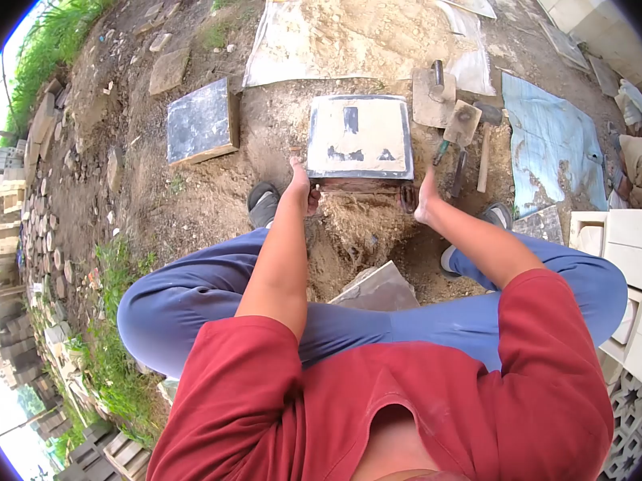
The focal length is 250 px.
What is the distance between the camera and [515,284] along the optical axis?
0.706ft

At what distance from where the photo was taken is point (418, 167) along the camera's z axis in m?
0.644

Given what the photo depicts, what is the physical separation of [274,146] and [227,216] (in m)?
0.273

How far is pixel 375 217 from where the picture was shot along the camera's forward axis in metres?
0.667

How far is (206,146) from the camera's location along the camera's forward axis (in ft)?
2.137

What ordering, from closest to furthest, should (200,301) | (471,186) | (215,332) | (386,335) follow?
(215,332), (200,301), (386,335), (471,186)

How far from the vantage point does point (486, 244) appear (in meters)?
0.326

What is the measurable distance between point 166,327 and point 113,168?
139.8 cm

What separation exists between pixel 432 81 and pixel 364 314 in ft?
2.383

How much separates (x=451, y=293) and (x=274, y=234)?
576mm

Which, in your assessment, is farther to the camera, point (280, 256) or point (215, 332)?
point (280, 256)

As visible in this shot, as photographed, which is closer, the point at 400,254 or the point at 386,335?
the point at 386,335

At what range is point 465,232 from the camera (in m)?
0.383

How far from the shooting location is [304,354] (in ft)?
1.092

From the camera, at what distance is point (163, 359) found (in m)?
0.241

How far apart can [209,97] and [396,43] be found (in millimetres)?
647

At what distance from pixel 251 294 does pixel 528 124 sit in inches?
38.66

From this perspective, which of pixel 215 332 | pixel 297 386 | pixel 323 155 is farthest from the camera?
pixel 323 155

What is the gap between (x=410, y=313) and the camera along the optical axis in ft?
1.398

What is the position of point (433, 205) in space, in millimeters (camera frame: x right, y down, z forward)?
(238, -76, 484)

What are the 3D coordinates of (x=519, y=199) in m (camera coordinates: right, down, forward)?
(0.631, -0.140, 0.595)

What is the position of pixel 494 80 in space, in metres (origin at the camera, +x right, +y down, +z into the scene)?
(0.612, -0.583, 0.575)
